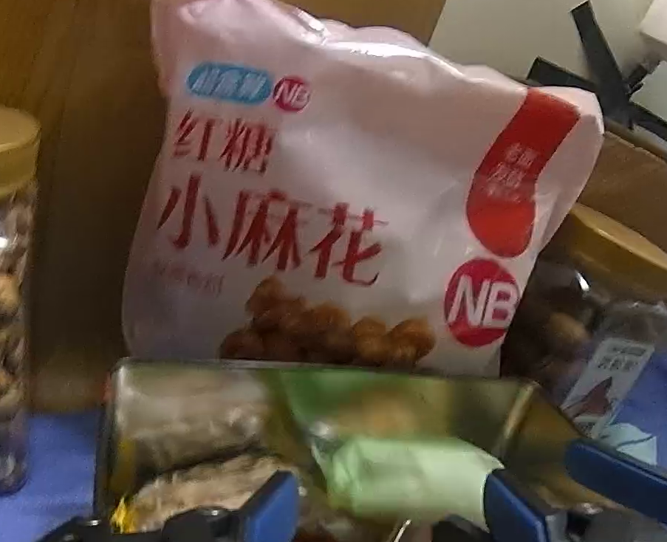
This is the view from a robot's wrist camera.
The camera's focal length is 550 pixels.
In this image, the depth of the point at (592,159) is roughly 11.0 inches.
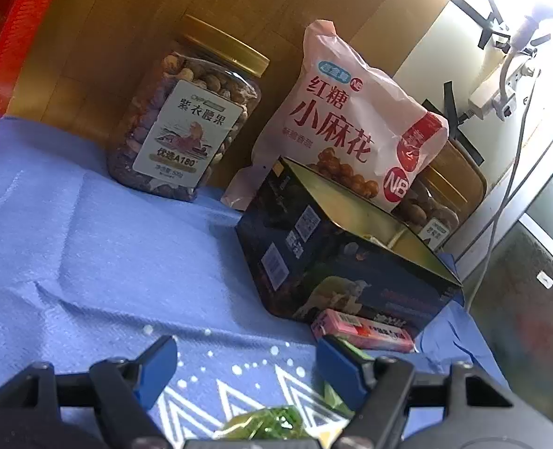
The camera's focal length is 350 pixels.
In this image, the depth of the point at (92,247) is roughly 7.3 inches.
